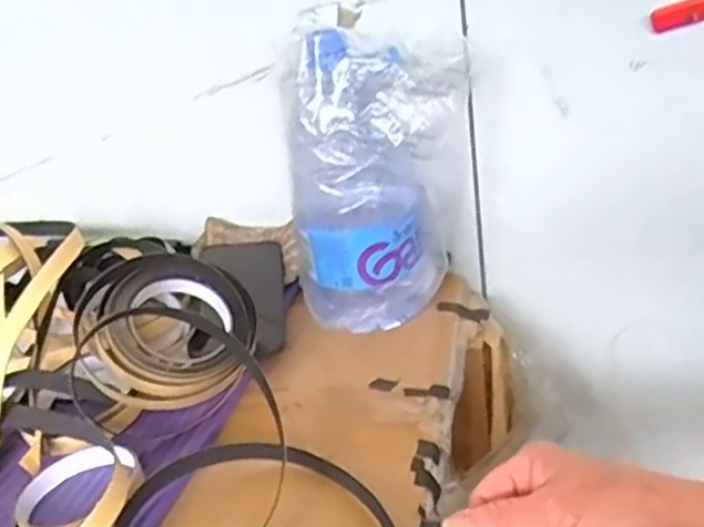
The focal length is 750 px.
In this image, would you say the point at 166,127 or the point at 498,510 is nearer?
the point at 498,510

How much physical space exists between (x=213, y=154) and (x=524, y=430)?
403 mm

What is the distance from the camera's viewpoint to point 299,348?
64.0cm

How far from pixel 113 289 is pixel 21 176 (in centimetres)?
30.9

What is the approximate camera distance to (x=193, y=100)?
73.7 cm

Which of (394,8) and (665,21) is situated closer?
(665,21)

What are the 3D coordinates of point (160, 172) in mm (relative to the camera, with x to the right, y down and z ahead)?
(-201, -96, 790)

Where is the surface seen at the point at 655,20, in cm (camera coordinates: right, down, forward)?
(23.7, -19.0, 58.9)

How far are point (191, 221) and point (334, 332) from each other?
0.239m

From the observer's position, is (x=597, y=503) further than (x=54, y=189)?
No

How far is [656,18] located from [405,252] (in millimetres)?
268

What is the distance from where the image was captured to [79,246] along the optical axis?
0.655 m

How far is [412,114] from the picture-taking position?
25.40 inches

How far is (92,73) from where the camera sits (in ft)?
2.489

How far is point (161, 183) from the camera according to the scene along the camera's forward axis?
0.797 m

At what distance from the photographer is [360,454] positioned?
0.516 metres

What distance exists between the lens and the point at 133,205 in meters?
0.816

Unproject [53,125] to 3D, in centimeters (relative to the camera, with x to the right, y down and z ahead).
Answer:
(-31.6, -14.6, 79.9)

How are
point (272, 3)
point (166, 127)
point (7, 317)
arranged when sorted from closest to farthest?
1. point (7, 317)
2. point (272, 3)
3. point (166, 127)

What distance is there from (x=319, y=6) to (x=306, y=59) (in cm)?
11.5

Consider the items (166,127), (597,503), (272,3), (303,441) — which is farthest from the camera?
(166,127)

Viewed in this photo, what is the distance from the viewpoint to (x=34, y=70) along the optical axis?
0.770 m

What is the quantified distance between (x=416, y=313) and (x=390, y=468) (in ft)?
0.619
